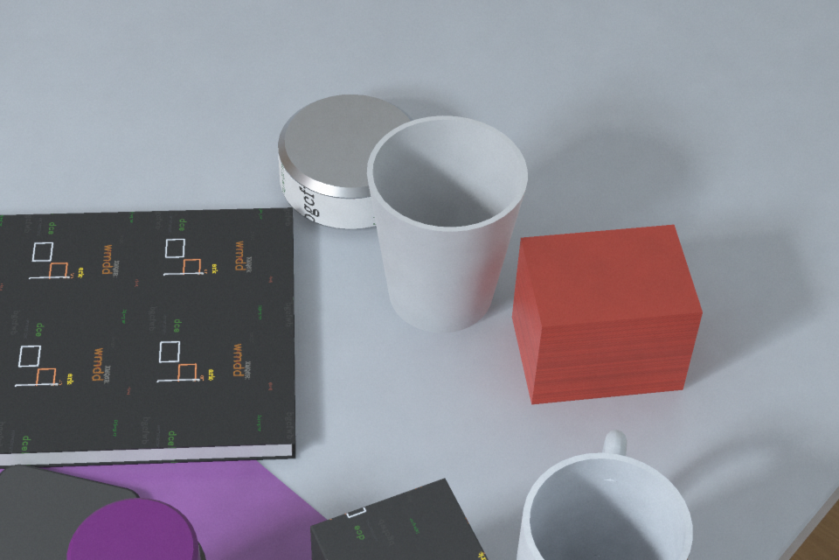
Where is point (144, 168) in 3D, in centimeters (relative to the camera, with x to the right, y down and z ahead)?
(-16.5, -6.7, 95.1)

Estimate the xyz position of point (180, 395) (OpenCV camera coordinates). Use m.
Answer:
(-0.124, 0.060, 0.825)

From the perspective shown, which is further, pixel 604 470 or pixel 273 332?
pixel 273 332

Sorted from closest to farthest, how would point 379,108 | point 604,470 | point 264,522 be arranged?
point 604,470
point 264,522
point 379,108

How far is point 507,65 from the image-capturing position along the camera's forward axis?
1019mm

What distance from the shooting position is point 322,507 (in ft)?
2.628

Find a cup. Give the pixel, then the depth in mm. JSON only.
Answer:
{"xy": [450, 193], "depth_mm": 879}

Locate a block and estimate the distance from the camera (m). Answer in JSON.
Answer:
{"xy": [604, 313], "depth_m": 0.802}

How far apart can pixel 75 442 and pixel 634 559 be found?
0.936 ft

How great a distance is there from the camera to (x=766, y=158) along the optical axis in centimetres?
97.0

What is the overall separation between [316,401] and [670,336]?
18.9cm

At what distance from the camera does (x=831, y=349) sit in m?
0.875

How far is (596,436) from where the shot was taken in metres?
0.834

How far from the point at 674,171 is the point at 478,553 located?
1.142ft

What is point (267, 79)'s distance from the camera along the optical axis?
1.005 m

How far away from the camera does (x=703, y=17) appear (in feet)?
3.462

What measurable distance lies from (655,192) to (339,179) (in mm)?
192

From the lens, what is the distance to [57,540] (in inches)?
30.47

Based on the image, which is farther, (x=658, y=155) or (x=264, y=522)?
(x=658, y=155)
